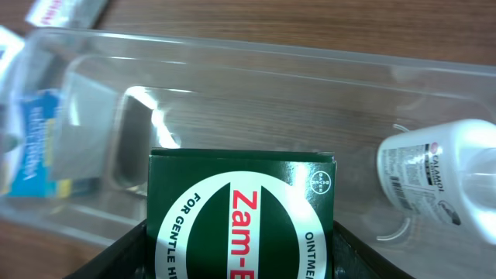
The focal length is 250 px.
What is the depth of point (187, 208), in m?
0.078
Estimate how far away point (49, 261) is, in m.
0.269
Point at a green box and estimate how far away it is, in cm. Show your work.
Position in the image: (242, 202)
Opposite edges: (147, 213), (332, 218)
Size in the image = sqrt((332 - 147)^2 + (218 - 213)^2) = 185 px
Real size ≈ 5.8 cm
Depth = focal length * real size / size in the image = 250 * 5.8 / 185 = 7.8 cm
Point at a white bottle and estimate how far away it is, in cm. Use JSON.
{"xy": [436, 160], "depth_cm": 13.5}
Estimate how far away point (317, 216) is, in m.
0.079
